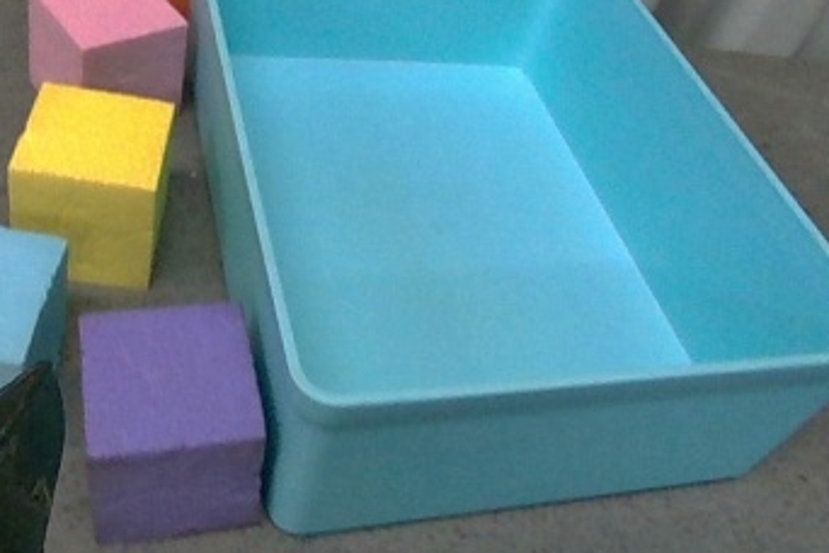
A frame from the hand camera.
Q: lateral offset of the turquoise bin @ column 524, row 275 from the end effector's fingertips. (in centimeters)
Answer: 7.4 right
Tell me how much farther the gripper must advance to line up with the turquoise bin. (in centimeters)
Answer: 32.5
